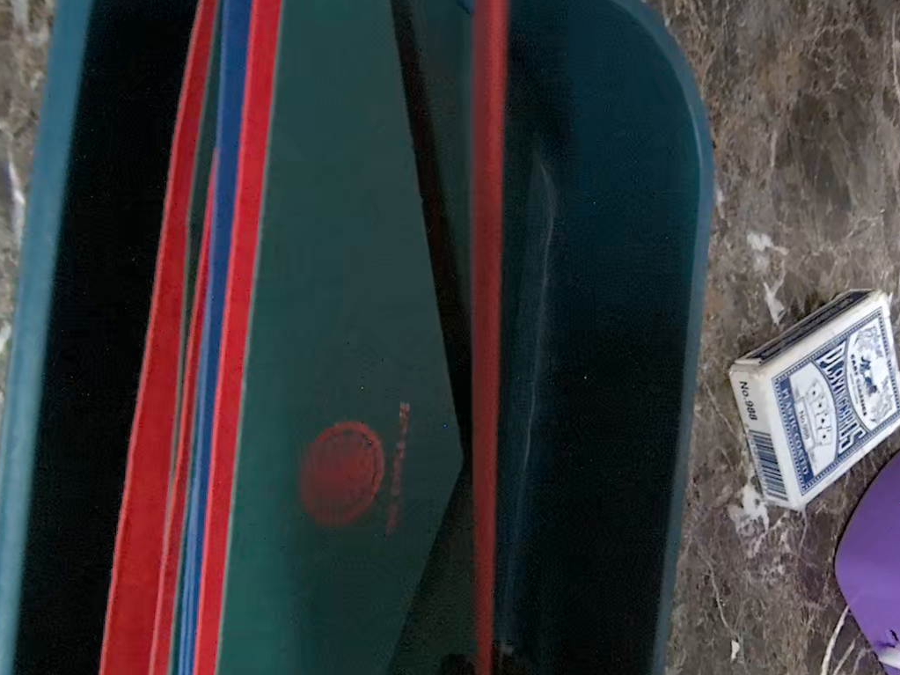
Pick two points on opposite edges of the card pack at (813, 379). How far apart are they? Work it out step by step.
Real size ≈ 7.0 cm
Opposite edges: (784, 332), (861, 456)
Apparent size = sqrt((861 - 784)^2 + (456 - 332)^2) = 146 px
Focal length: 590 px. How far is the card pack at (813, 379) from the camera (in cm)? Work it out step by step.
Depth = focal length * real size / apparent size = 590 * 7.0 / 146 = 28.3 cm
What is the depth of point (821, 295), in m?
0.299
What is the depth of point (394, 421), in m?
0.131
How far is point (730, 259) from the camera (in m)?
0.272
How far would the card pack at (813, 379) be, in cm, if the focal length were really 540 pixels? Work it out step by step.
Depth = focal length * real size / apparent size = 540 * 7.0 / 146 = 25.9 cm
